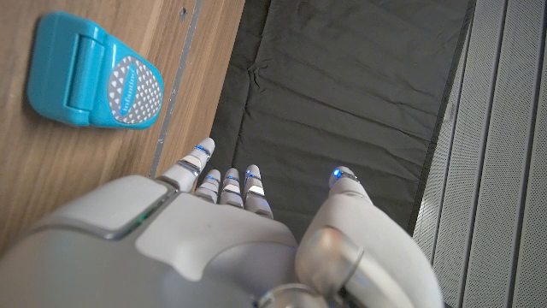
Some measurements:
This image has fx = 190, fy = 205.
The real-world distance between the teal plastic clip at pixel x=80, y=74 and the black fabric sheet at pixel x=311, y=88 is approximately 660 millimeters.
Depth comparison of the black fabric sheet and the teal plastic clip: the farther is the black fabric sheet.
